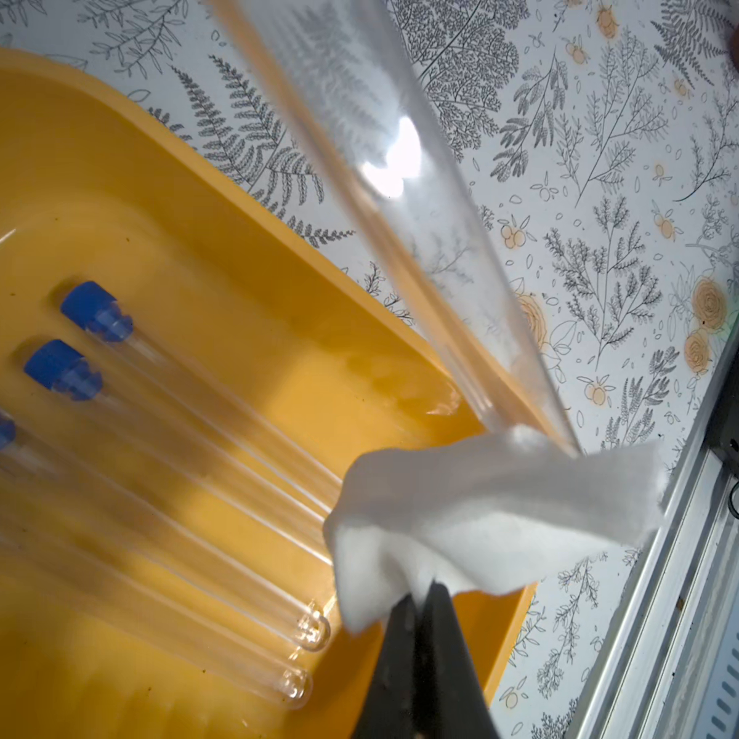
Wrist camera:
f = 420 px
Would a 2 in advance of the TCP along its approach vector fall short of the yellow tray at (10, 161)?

yep

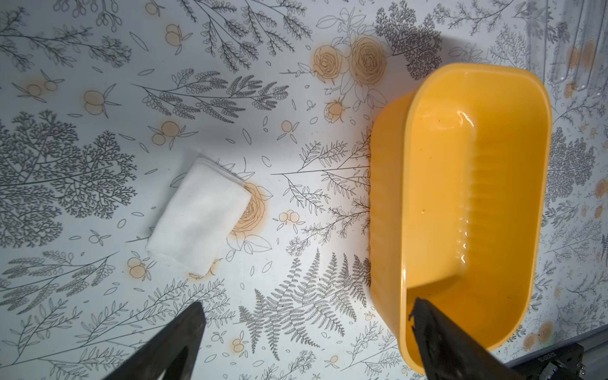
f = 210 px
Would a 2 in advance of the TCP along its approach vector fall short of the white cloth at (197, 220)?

yep

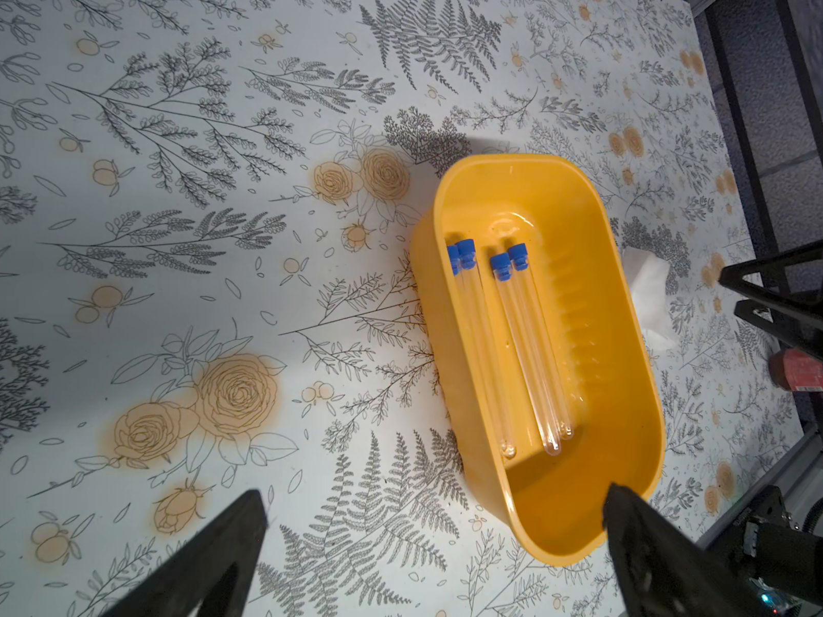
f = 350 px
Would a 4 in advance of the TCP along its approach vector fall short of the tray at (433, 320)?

yep

